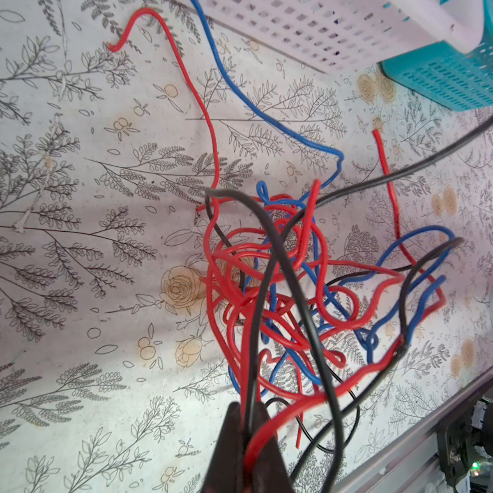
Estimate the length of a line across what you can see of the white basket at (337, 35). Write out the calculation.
True size ≈ 16.2 cm
Edge pixels: (249, 36), (481, 36)
Apparent size = 481 − 249 = 232 px
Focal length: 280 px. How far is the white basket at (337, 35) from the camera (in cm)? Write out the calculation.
Distance from the camera = focal length × true size / apparent size = 280 × 16.2 / 232 = 19.6 cm
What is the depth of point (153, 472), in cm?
16.5
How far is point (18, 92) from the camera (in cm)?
14.1
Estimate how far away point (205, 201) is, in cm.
19.1
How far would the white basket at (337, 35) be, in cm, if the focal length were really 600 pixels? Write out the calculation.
Distance from the camera = focal length × true size / apparent size = 600 × 16.2 / 232 = 41.9 cm
